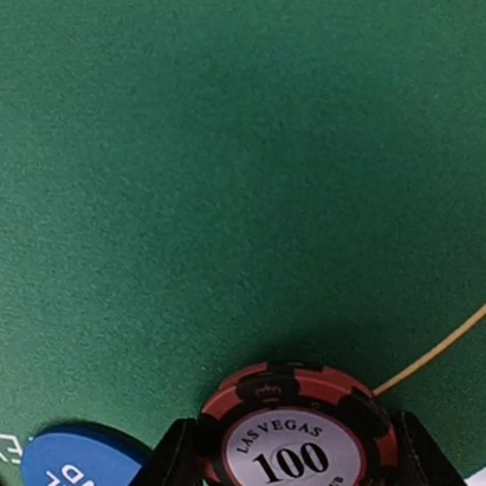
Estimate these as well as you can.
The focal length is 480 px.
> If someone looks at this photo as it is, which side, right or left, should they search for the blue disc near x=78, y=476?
Left.
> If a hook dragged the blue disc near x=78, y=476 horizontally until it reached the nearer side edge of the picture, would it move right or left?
Left.
